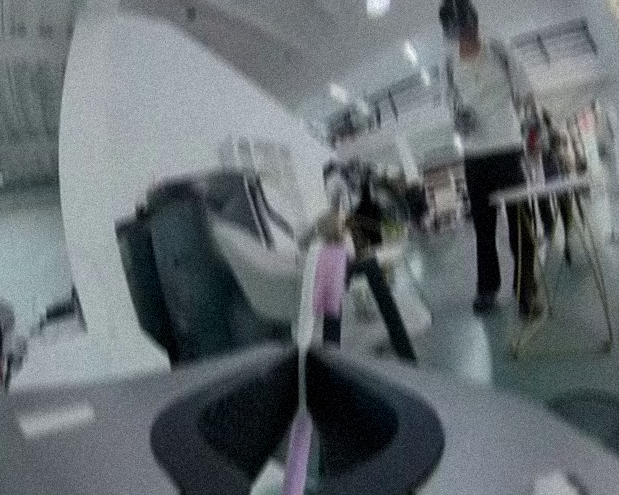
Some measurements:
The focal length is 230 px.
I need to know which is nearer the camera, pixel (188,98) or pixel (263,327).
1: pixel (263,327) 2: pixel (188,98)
1
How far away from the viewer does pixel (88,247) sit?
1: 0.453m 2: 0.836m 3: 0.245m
2
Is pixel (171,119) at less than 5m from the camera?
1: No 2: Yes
2
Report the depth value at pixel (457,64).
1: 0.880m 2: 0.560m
1
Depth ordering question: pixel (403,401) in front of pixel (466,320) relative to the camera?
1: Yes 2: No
1
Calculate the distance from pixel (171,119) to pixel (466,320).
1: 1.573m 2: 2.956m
2
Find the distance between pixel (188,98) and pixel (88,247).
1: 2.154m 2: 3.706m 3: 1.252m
1
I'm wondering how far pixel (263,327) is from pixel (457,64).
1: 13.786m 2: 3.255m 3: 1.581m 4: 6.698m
3
